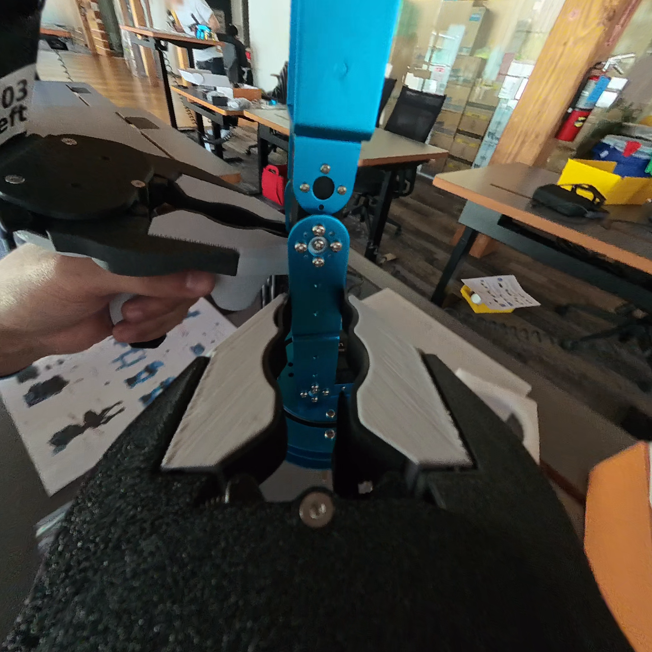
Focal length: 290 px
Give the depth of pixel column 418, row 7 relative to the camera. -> 349 centimetres
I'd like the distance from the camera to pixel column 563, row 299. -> 213 centimetres
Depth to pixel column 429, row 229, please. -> 278 centimetres
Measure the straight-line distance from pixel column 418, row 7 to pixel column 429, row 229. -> 300 centimetres
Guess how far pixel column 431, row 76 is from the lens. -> 364 centimetres
